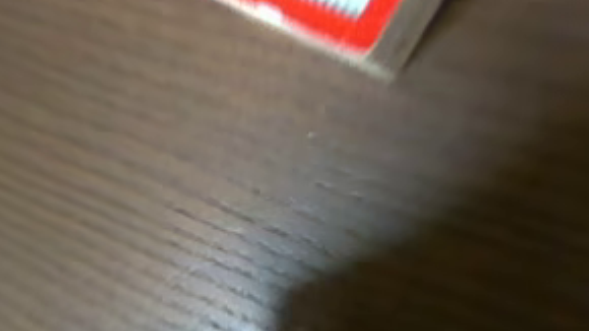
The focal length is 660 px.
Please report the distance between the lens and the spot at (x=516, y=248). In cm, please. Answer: 10.8
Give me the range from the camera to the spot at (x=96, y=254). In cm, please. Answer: 12.8
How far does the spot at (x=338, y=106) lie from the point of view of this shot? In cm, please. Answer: 11.5
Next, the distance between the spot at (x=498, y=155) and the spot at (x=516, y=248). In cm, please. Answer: 1.4
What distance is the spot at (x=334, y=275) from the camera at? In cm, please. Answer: 11.5
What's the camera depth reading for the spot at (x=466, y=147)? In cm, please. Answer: 11.0
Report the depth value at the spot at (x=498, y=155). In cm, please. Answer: 10.9
